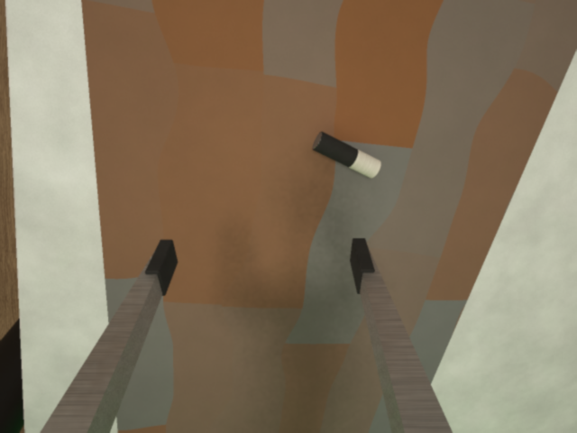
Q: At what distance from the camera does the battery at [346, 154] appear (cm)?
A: Roughly 25.2cm from the viewpoint.
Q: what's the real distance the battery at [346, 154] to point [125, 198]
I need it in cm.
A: About 16.4cm, straight-line.
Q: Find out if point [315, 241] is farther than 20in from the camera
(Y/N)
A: N
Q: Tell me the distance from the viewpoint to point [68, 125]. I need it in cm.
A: Close to 24.1cm.
